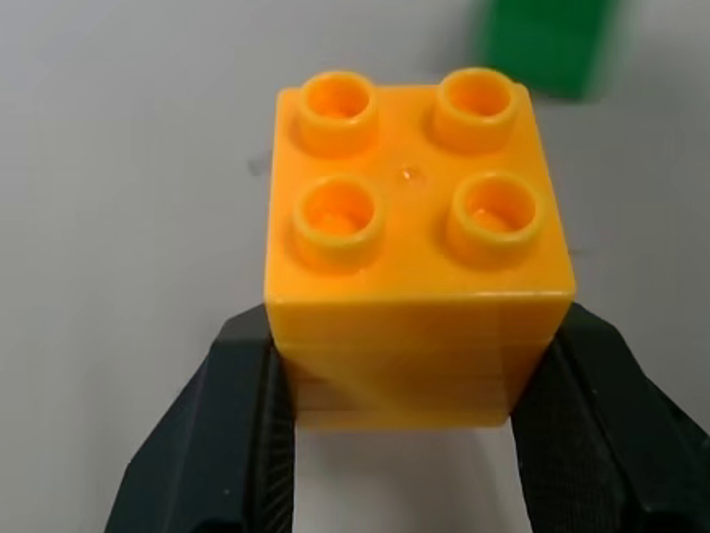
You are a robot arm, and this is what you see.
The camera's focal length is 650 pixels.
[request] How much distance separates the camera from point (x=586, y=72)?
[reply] 15 cm
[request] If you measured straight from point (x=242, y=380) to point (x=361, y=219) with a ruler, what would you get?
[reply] 2 cm
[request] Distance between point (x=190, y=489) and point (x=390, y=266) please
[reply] 3 cm
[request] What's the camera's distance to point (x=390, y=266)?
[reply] 7 cm
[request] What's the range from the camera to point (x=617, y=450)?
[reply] 6 cm
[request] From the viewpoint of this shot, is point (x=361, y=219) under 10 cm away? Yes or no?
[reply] yes
